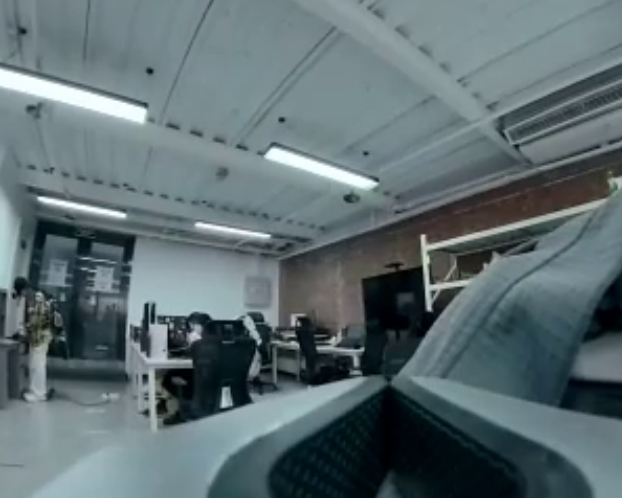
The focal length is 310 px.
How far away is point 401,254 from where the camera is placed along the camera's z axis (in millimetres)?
4238

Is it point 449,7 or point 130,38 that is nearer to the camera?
point 449,7

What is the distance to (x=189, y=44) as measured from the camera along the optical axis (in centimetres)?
194.0

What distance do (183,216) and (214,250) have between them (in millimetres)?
1294

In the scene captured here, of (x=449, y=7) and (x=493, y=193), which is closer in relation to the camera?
(x=449, y=7)

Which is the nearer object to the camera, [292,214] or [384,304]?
[384,304]

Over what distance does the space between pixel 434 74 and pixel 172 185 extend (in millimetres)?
3697

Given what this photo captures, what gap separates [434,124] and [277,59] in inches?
60.85

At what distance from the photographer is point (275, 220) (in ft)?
17.776

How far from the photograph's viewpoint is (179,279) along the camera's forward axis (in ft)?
18.737

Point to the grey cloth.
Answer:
(547, 310)

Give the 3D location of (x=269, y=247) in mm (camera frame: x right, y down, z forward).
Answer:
(-744, -15, 5725)

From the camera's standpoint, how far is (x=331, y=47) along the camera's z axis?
1901mm

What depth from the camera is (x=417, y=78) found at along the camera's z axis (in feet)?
6.144

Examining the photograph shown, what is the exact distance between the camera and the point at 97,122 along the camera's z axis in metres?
2.773

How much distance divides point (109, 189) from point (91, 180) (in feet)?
0.957

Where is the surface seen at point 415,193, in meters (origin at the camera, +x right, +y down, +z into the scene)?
(1.426, -0.763, 4.134)

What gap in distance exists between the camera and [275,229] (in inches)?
212.03
